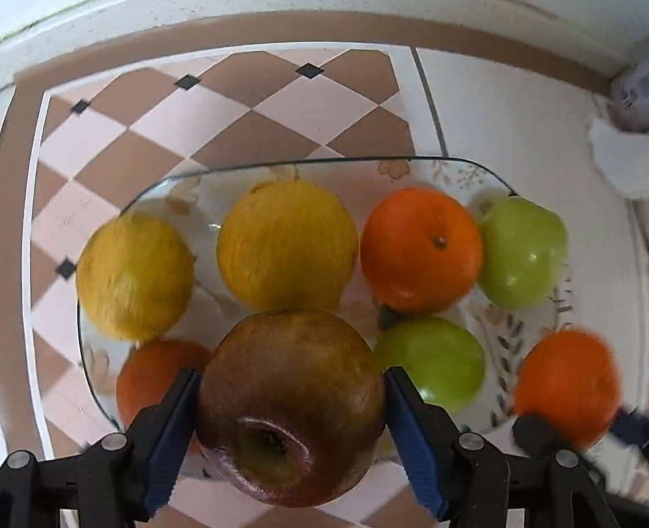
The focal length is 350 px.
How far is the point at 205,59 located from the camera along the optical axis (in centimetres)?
20.2

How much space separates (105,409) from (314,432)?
126 mm

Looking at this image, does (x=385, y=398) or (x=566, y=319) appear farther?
(x=566, y=319)

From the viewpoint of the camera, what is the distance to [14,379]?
0.510ft

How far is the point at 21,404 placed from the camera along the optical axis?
0.505 ft

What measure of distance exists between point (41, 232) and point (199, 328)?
13.1 centimetres

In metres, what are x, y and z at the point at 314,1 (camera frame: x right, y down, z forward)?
(-0.002, -0.195, 0.206)

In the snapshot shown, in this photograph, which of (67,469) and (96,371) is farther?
(96,371)

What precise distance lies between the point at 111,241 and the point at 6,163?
17.4cm

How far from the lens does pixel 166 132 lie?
0.19 metres

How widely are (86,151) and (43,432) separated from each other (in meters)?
0.19

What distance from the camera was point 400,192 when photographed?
0.16 meters

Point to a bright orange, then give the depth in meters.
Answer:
(567,385), 0.115 meters

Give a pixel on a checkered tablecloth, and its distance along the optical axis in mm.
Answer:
[230, 105], 200 mm

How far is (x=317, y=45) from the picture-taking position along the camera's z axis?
0.705 feet

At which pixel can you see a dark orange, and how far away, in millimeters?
[156,377], 121 millimeters

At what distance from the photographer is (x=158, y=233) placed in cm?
13.1

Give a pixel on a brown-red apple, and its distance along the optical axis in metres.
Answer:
(291,405), 0.083 metres

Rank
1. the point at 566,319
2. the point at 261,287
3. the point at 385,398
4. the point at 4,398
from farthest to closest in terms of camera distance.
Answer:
the point at 566,319 > the point at 4,398 > the point at 261,287 > the point at 385,398

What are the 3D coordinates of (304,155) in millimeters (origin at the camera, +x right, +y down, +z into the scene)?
(-11, -65, 202)

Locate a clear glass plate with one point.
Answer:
[332,166]

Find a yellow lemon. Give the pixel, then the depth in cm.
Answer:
(135, 277), 12.1 cm

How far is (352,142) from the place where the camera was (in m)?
0.21
